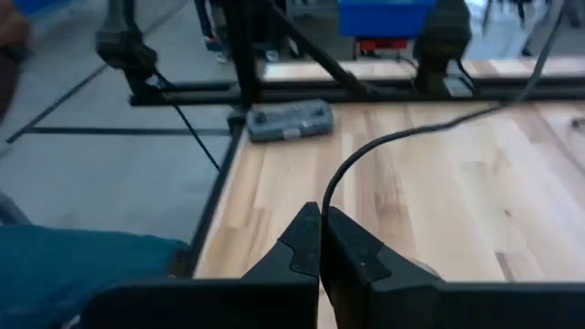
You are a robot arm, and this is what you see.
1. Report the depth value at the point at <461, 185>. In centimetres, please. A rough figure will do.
43 cm
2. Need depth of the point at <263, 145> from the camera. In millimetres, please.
527 mm
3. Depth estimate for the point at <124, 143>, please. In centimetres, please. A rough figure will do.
178 cm
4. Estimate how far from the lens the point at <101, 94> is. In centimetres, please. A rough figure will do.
223 cm
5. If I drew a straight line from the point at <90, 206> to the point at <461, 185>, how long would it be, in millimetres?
1601 mm
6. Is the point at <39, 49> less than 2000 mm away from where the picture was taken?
nope
